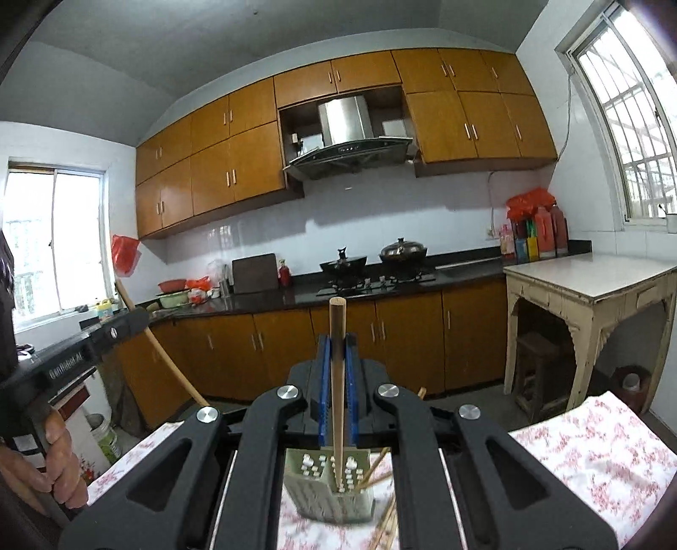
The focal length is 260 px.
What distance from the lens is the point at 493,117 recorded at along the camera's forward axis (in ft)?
4.31

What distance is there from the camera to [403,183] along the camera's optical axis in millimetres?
1850

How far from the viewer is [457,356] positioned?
138.6 cm

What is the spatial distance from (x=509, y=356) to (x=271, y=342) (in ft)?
4.79

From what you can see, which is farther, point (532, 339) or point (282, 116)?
point (282, 116)

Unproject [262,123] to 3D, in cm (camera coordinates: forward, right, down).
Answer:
(159.7, -54.7, -109.1)

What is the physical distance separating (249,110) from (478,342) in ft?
7.30

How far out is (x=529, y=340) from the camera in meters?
1.03

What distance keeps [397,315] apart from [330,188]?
111.6 centimetres

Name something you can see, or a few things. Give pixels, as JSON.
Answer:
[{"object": "floral cloth", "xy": [592, 456]}]

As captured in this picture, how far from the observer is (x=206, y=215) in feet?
6.18

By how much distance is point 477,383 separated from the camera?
1.39 m

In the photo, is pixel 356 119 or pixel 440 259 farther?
pixel 440 259

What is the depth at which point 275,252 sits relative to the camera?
6.851 feet

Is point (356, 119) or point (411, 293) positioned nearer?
point (411, 293)

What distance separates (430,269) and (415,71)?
145.5cm

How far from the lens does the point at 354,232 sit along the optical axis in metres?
1.96

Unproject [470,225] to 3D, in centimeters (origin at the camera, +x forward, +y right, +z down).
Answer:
(178.9, 101.0, -37.9)
